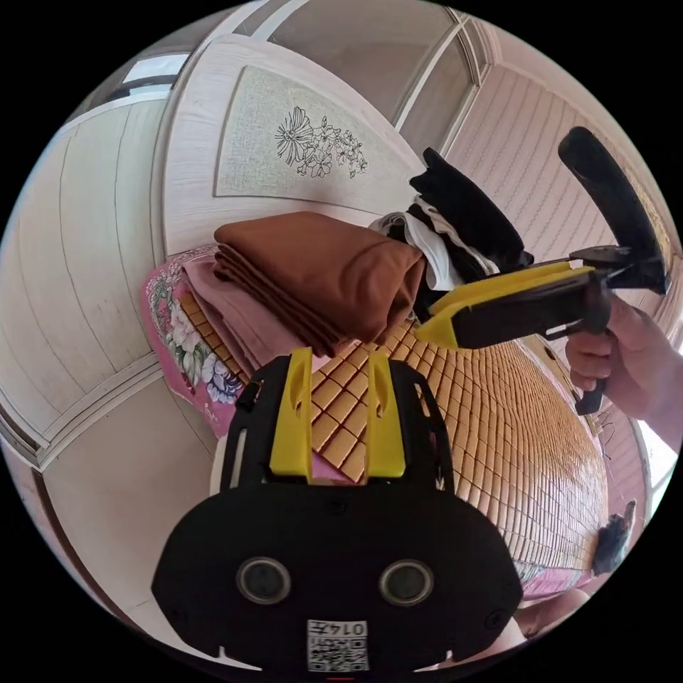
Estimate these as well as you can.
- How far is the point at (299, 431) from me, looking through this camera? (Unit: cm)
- I'd estimate 7.2 cm.
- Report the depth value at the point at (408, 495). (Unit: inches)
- Its depth is about 1.9 in.
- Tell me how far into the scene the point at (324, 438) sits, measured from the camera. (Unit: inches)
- The camera is 7.6 in from the point at (324, 438).
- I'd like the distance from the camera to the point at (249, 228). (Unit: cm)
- Around 24.0 cm.
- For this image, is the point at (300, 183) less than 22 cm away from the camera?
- no
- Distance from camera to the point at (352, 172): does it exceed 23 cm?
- yes
